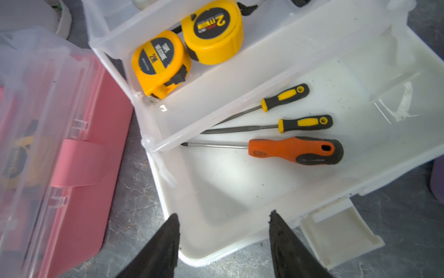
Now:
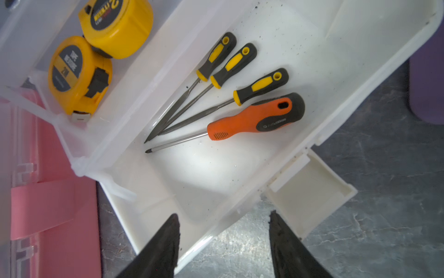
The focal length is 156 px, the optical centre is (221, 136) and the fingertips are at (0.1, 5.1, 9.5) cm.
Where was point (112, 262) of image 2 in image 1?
[116, 235]
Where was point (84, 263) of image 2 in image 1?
[93, 228]
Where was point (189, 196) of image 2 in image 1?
[211, 197]
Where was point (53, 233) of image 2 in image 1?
[81, 191]
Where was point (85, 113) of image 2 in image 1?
[157, 97]
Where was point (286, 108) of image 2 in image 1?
[328, 152]
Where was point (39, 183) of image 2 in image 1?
[85, 141]
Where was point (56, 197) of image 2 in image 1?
[93, 159]
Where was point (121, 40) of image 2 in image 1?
[216, 52]
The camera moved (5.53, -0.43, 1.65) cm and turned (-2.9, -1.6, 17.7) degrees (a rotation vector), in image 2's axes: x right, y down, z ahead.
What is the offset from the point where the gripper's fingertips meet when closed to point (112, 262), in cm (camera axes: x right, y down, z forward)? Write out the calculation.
Same point in image 1: (116, 235)
Lens distortion: small
With the camera's turn undone = (116, 235) rotated by (2.9, 1.6, -17.7) degrees = (157, 248)
Shift in x = 157 - 112 = 45 px
Pixels from centre = 157 - 221 = -64 px
Depth = (focal length * move right - pixels from centre * move ahead) / shift = (156 * 5.53 - (-64) * 1.65) / 45 = (862.68 - (-105.6)) / 45 = 968.28 / 45 = 21.5 cm
Right of the camera: about -15.2 cm
Down from the camera: about 16.3 cm
From the fingertips = (right, down, depth) - fingertips = (-15.2, 16.3, 21.5) - (0.1, 5.1, 9.5) = (-15.3, 11.2, 12.0) cm
If I closed now, would that point be between the fingertips? no
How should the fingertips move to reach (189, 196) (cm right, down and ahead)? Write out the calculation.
Same point in image 1: (211, 197)
Lens distortion: small
With the camera's turn undone = (211, 197) rotated by (2.9, 1.6, -17.7) degrees = (233, 188)
Shift in x = 233 - 189 = 44 px
Pixels from centre = 233 - 221 = 12 px
Depth = (focal length * move right - pixels from centre * move ahead) / shift = (156 * 5.53 - 12 * 1.65) / 44 = (862.68 - 19.8) / 44 = 842.88 / 44 = 19.2 cm
Right of the camera: about -4.1 cm
Down from the camera: about 6.9 cm
From the fingertips = (right, down, depth) - fingertips = (-4.1, 6.9, 19.2) - (0.1, 5.1, 9.5) = (-4.2, 1.8, 9.7) cm
If I closed now, would that point be between the fingertips? no
